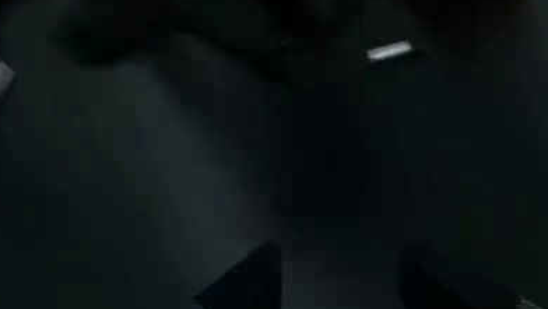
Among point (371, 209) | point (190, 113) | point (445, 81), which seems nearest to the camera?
point (371, 209)

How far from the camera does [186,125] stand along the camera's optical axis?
0.385 metres

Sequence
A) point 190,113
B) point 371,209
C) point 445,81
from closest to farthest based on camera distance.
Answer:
point 371,209, point 445,81, point 190,113

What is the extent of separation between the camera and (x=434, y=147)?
0.326 meters

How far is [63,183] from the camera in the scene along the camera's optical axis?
0.386 m

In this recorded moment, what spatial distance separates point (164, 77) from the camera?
41.5 cm

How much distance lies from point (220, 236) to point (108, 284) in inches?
3.55

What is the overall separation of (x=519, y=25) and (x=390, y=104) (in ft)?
0.406

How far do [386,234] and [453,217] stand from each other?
0.153 feet

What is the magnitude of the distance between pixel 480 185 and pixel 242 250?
172 millimetres

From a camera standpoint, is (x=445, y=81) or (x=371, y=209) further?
(x=445, y=81)

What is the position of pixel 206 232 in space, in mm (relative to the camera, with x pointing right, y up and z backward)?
(-50, -58, -336)

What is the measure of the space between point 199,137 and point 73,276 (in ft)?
0.469

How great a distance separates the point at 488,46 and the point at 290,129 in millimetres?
170

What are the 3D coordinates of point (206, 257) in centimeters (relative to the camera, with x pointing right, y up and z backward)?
(-4.9, -7.5, -32.6)

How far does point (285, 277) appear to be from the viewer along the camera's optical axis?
307 mm

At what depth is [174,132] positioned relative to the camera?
384 mm

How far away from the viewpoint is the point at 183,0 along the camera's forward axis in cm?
20.4

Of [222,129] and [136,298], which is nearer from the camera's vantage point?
[136,298]

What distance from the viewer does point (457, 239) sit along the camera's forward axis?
0.292 metres

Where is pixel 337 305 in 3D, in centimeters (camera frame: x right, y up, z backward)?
(4.2, -9.9, -29.1)

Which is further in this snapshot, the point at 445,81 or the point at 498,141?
the point at 445,81

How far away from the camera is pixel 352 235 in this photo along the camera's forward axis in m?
0.309
